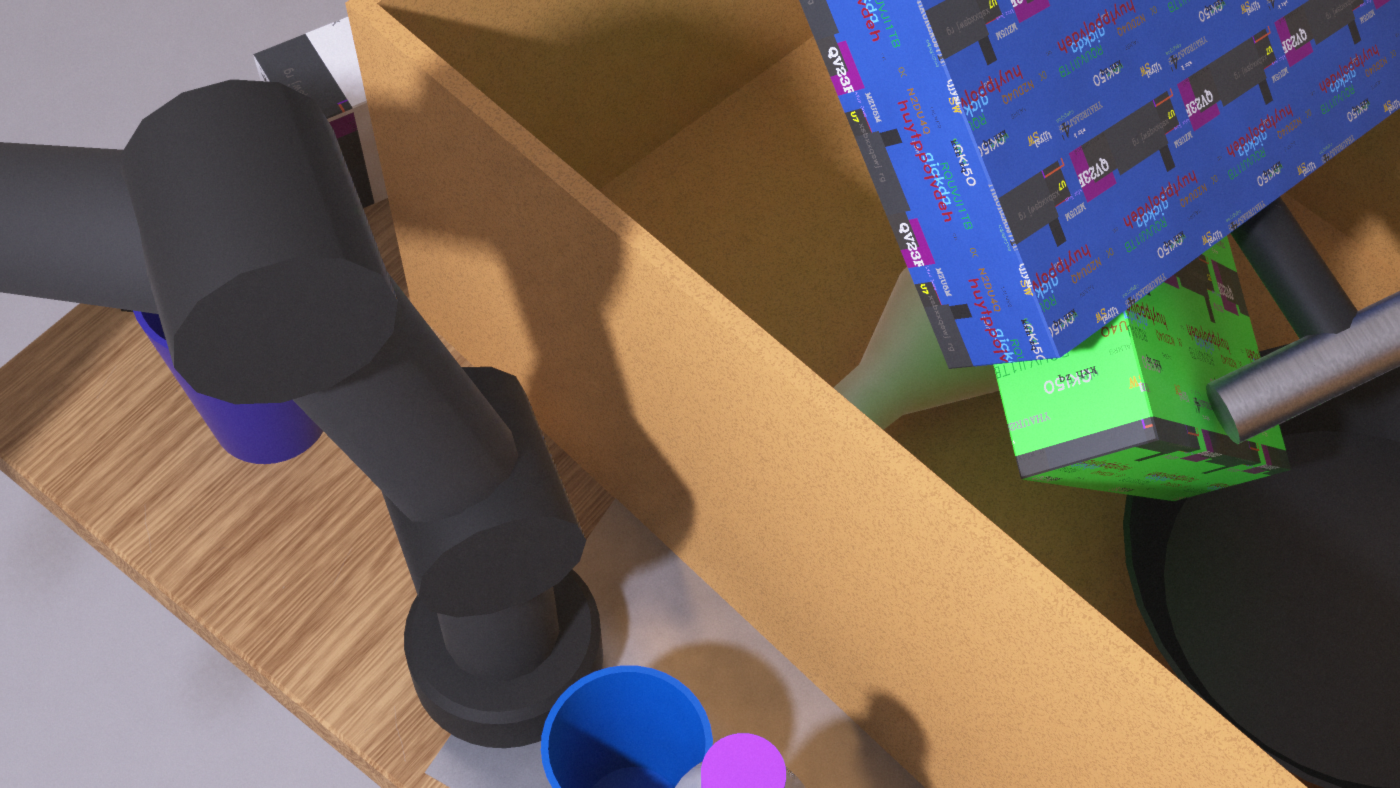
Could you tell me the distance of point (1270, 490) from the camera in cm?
89.9

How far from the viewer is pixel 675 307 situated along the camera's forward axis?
715 mm

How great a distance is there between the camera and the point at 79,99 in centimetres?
220.0

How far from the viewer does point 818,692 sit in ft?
2.778

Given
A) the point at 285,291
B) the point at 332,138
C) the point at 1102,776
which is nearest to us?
the point at 285,291

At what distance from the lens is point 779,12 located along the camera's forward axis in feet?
3.364

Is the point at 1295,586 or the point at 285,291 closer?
the point at 285,291

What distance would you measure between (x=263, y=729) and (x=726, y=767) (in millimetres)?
1202

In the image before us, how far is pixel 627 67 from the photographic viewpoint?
3.120 ft

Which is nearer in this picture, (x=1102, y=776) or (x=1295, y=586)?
(x=1102, y=776)

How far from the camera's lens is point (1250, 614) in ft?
2.829

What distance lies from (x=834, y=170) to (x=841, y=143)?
0.065ft

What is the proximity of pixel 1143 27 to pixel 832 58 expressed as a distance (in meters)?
0.124

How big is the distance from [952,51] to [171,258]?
27.6 centimetres

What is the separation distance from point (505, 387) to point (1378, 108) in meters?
0.392

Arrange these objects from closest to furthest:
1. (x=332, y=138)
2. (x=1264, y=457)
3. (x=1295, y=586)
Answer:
(x=332, y=138), (x=1264, y=457), (x=1295, y=586)

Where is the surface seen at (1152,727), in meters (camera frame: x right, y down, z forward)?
(0.153, 0.113, 0.626)

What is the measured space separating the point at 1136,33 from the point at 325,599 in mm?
448

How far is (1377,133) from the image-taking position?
3.051 ft

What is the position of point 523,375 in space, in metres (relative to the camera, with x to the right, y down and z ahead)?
(-0.085, -0.009, 0.897)

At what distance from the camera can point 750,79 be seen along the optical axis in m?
1.049

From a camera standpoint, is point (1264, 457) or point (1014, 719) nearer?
point (1014, 719)

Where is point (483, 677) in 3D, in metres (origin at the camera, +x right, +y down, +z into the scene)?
(-0.095, 0.124, 0.810)
